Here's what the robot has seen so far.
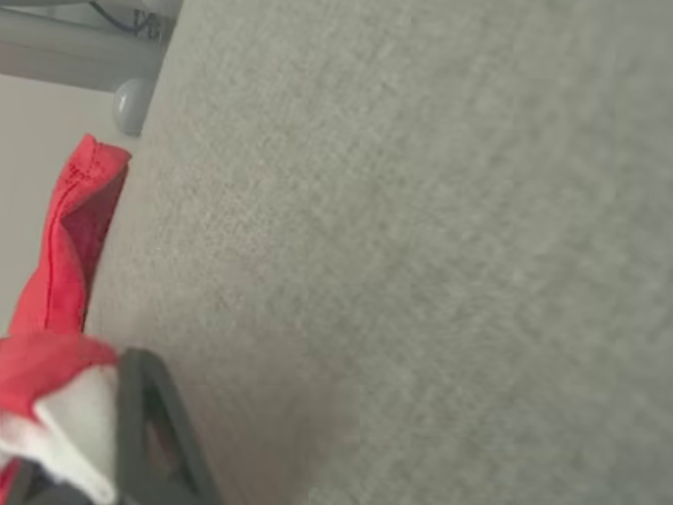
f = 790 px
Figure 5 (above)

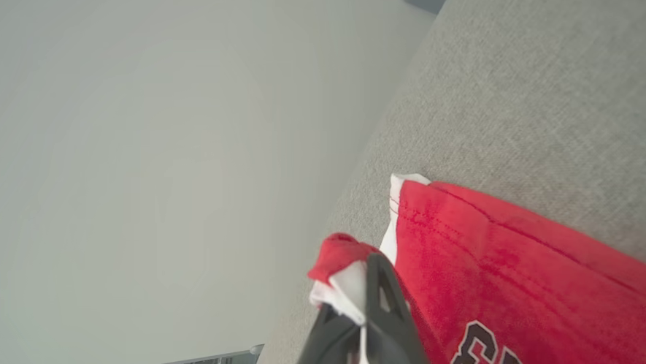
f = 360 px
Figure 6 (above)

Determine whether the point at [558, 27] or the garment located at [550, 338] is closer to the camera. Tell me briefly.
The garment located at [550, 338] sits closer.
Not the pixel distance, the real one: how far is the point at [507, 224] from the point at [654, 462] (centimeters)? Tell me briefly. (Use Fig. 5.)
Approximately 3.0 centimeters.
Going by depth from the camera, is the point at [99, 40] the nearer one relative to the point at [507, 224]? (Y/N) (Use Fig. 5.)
N
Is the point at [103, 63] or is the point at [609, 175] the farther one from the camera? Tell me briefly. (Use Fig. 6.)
The point at [103, 63].
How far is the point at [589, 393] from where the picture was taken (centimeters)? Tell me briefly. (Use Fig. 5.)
The point at [589, 393] sits about 9.2 centimeters away.
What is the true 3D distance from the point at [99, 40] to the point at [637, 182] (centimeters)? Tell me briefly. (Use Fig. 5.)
About 41.8 centimeters.
